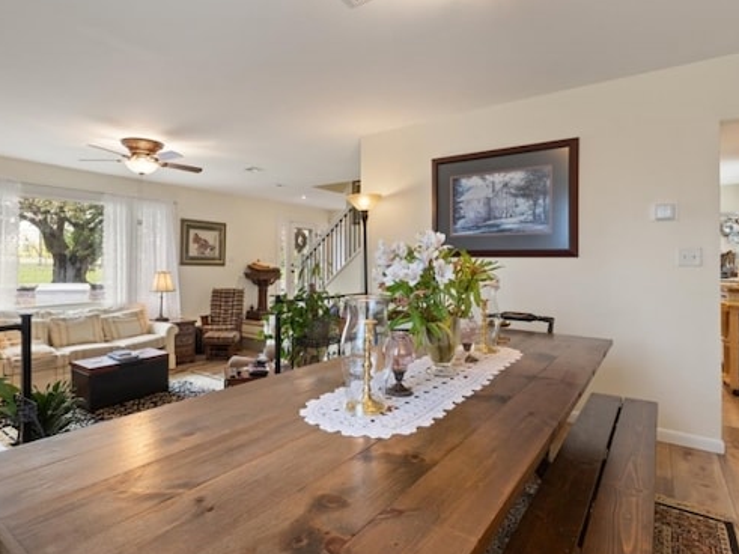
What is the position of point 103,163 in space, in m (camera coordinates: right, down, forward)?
(-3.25, -1.38, 4.84)

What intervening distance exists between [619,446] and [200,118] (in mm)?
3639

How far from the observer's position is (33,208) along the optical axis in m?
4.84

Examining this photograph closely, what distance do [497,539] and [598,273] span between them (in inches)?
79.1

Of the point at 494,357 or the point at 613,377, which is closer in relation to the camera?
the point at 494,357

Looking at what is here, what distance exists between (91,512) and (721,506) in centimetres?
280

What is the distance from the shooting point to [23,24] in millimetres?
2045

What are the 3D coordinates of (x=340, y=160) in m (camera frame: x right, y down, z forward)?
(-0.36, -1.41, 5.05)

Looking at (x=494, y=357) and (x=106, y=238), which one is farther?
(x=106, y=238)

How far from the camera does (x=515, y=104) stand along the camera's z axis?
3.46 meters

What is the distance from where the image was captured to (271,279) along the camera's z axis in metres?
7.52

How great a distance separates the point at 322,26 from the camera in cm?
222

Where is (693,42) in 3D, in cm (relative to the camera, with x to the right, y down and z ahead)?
(186, -136, 261)

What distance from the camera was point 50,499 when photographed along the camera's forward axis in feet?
2.25

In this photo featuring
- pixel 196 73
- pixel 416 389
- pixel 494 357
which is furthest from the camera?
pixel 196 73

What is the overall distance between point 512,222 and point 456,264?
2096 millimetres

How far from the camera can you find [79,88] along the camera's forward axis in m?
2.81

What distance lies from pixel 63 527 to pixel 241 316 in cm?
646

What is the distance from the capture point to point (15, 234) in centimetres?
453

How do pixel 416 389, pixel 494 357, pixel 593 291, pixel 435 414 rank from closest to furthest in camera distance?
pixel 435 414
pixel 416 389
pixel 494 357
pixel 593 291

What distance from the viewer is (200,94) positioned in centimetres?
303

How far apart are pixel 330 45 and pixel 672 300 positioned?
271cm

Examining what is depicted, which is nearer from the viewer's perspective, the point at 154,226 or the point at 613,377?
the point at 613,377
